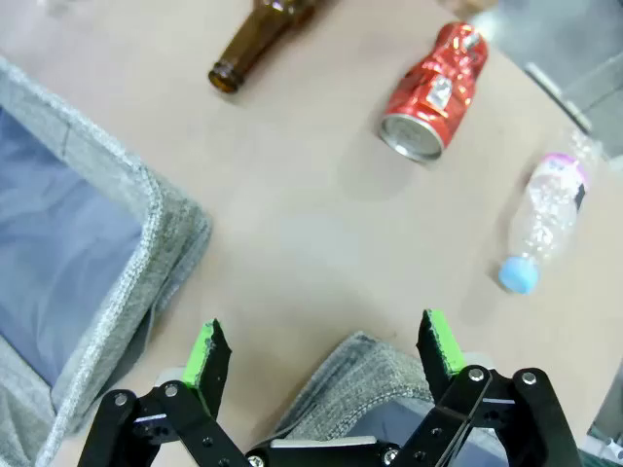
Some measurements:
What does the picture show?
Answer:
A gripper is held above a table with a crushed can, two bottles and grey fabric bins.
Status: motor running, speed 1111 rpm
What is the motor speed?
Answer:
1111 rpm
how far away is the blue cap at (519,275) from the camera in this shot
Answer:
0.237 m
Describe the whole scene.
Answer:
A black gripper with green-lined fingertips reaches over a beige tabletop. A brown glass bottle, a crushed red can and a clear plastic bottle with a blue cap lie on the table. Grey fabric bins with a blue-grey lining are at the left and bottom.
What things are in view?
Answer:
A brown bottle, a crushed red can, a clear plastic bottle, grey fabric bins, a table and a black and green gripper.
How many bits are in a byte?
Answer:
Eight bits
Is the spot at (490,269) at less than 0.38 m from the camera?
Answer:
Yes
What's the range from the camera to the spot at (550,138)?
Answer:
0.298 m
